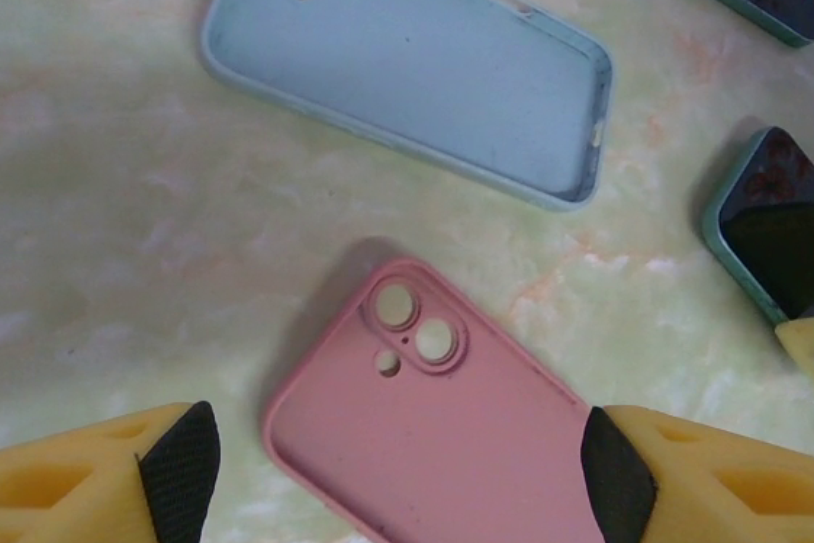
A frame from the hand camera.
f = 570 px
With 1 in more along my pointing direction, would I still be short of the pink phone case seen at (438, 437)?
yes

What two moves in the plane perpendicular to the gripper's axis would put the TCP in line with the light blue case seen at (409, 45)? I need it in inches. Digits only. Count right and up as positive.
[0.1, 1.0]

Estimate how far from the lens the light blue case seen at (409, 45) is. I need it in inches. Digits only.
8.1

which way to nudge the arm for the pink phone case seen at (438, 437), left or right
right

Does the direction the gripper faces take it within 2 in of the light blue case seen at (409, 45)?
yes

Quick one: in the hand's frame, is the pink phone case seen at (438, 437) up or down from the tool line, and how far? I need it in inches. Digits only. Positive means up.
-3.1

